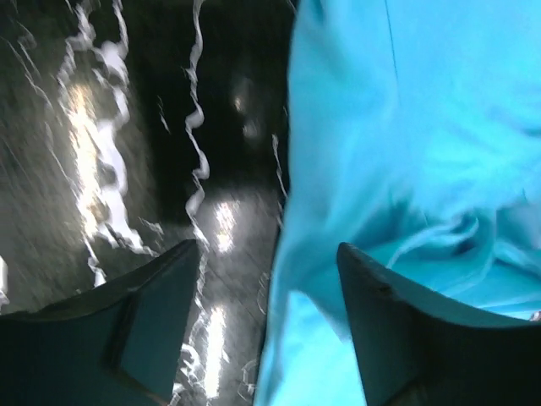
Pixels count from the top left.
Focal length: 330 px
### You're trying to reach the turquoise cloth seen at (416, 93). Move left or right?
right

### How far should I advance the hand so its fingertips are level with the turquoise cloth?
5.6 cm

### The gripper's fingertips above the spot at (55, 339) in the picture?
yes

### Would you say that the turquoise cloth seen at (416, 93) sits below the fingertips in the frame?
no

